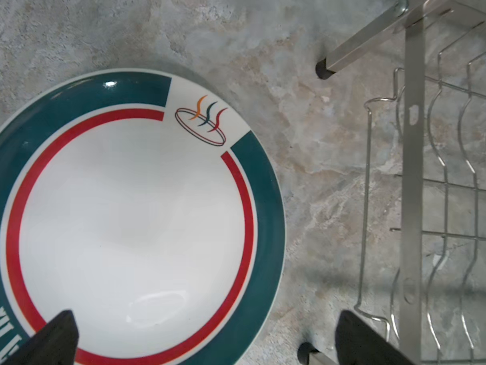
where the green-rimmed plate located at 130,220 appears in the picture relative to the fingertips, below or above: Above
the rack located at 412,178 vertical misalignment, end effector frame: Up 1.1 cm
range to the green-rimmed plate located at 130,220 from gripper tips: 10.5 cm
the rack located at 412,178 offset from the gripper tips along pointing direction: 7.7 cm
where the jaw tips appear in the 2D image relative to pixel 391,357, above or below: Above
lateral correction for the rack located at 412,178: Right
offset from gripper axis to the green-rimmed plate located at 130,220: Left 5.0 cm, down 2.5 cm
